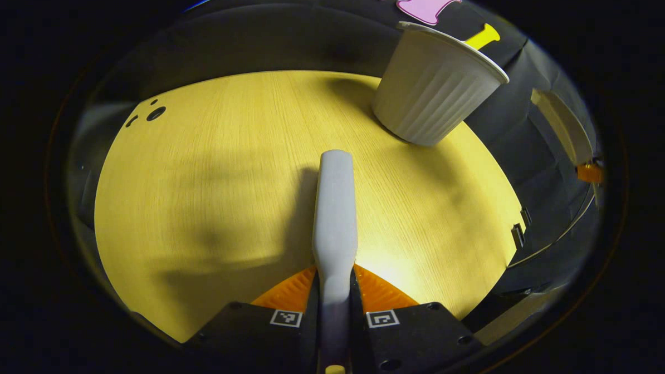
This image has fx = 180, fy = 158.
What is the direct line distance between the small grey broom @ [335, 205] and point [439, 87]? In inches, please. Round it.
It's about 9 in.
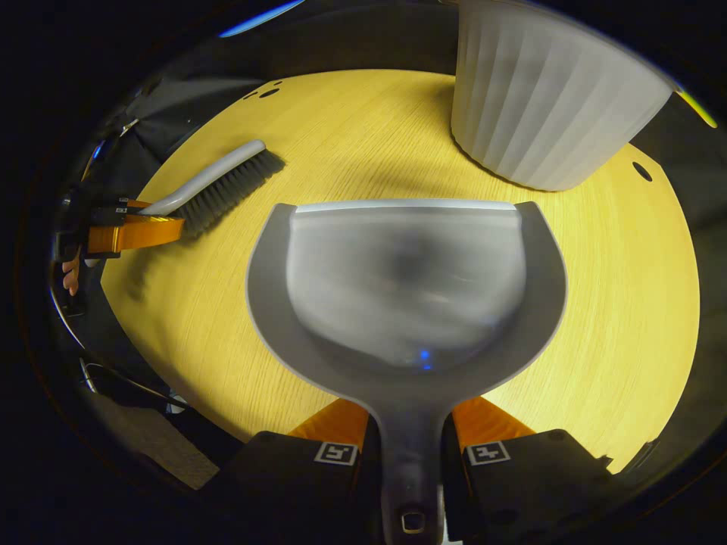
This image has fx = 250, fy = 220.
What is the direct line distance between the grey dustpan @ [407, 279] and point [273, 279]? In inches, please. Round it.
It's about 4 in.
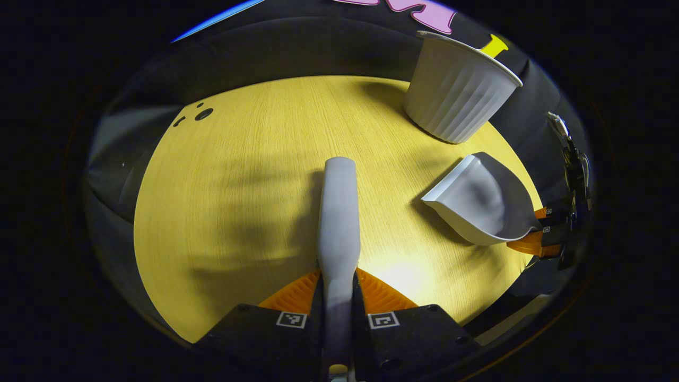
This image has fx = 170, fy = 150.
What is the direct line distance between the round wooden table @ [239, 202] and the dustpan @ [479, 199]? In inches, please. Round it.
It's about 14 in.
